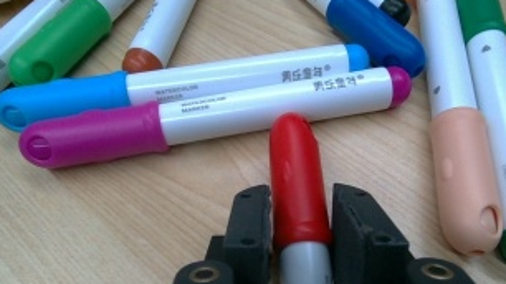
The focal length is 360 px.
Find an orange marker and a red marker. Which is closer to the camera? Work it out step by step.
Orange marker: pixel (147, 55), depth ≈ 13.6 cm
Red marker: pixel (301, 222), depth ≈ 8.7 cm
Compare the depths: 8.7 < 13.6
Answer: red marker
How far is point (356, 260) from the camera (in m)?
0.07
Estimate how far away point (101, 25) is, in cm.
15.1
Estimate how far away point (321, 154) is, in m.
0.13
